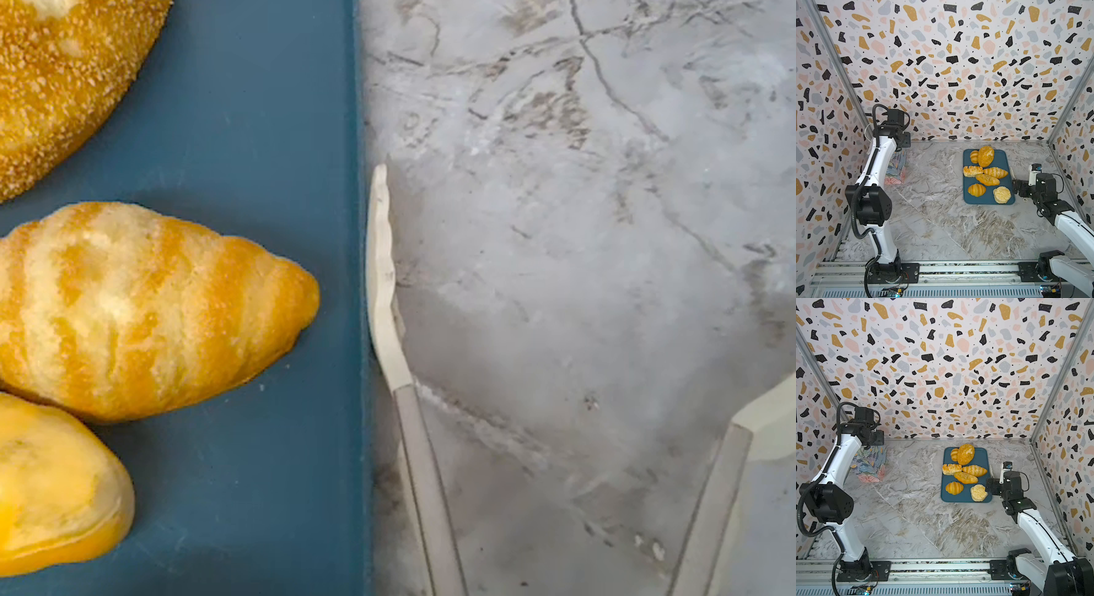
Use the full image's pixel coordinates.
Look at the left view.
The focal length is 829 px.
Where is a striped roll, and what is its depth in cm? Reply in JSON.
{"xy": [114, 308], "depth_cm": 25.0}
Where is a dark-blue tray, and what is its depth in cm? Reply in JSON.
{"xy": [252, 112], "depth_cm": 33.7}
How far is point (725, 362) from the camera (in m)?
0.262
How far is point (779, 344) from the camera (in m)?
0.262
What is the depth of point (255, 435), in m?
0.270
